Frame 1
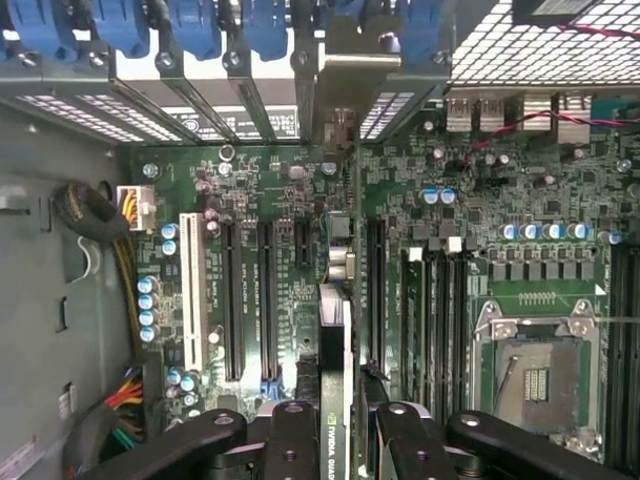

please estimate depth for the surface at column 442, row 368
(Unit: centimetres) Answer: Approximately 23.9 centimeters.
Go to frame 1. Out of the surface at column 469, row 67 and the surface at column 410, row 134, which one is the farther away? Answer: I'd go with the surface at column 410, row 134.
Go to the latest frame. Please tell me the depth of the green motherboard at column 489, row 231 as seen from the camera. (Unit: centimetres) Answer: Somewhere near 23.7 centimeters.
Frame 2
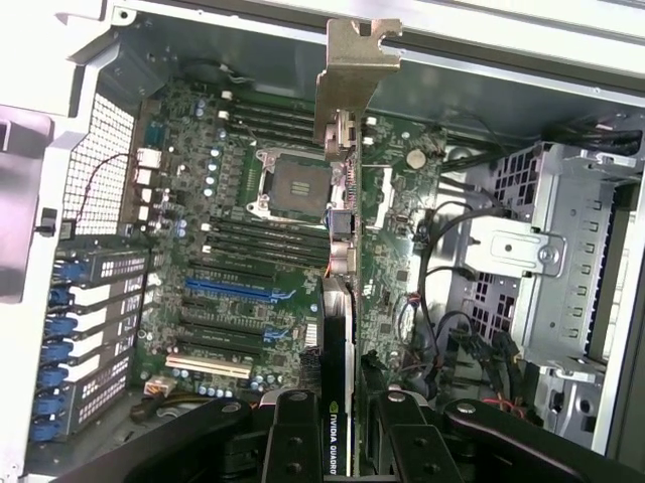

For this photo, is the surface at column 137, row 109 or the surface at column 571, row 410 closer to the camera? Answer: The surface at column 571, row 410 sits closer.
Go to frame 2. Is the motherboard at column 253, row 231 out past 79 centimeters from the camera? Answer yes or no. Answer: No.
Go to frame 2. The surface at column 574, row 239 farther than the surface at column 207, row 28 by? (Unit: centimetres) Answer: Around 6.9 centimeters, I think.
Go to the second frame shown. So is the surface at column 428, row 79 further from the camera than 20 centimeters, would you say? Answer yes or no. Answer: Yes.
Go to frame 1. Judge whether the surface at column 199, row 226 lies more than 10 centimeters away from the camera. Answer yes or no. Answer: Yes.
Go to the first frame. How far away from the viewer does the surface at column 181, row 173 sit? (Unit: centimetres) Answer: 23.2 centimeters or so.
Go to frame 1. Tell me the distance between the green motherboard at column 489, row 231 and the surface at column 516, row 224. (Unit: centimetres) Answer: Roughly 1.7 centimeters in a straight line.
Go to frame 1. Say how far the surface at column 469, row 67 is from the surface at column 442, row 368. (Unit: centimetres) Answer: I get 16.1 centimeters.
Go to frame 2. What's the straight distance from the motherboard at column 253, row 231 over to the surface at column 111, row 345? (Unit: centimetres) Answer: Roughly 17.0 centimeters.
